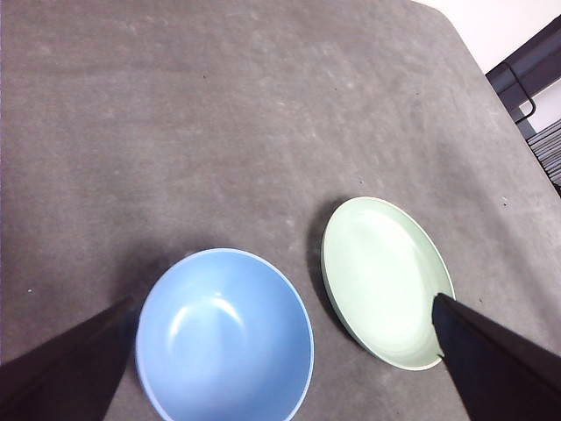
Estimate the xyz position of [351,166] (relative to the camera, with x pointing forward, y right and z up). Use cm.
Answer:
(53.9, 8.7, 6.1)

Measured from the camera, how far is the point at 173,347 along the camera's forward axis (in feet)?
1.014

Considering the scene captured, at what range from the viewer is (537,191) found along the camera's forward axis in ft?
2.794

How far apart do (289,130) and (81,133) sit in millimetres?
241

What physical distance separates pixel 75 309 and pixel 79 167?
11.8 centimetres

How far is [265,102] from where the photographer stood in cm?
50.2

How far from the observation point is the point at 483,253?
0.623 metres

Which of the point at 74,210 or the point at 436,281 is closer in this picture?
the point at 74,210

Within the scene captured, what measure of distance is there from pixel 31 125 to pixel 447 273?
0.472 meters

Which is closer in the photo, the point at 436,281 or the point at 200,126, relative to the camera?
the point at 200,126

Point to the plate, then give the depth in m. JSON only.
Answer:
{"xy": [387, 279], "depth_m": 0.472}

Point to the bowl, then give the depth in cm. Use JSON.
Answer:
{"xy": [223, 336], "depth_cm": 33.5}

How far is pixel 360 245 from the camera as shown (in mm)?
473

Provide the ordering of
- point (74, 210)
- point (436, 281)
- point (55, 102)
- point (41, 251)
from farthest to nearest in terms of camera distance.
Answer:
1. point (436, 281)
2. point (55, 102)
3. point (74, 210)
4. point (41, 251)

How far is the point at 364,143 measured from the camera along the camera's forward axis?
58.1cm

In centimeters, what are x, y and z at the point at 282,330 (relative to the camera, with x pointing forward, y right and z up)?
(33.6, -0.4, -10.1)

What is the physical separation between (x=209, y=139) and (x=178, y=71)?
0.089 m

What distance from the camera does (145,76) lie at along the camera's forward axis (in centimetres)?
41.6

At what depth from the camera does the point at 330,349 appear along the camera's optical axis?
0.389m
